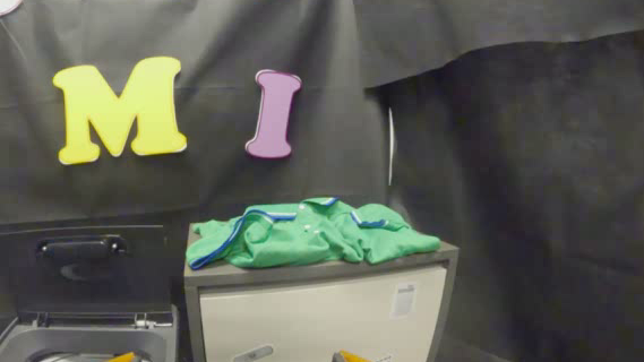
| distance camera to the surface at x=341, y=303 | 44 cm |
| farther item, the surface at x=151, y=294 vs the green garment seen at x=312, y=234 | the surface at x=151, y=294 |
| the dark top-loading washing machine seen at x=43, y=354 distance to camera | 50 cm |
| farther from camera (the surface at x=302, y=353 vs the surface at x=156, y=213) | the surface at x=156, y=213 |
| estimated depth of the surface at x=312, y=132 | 108 cm |
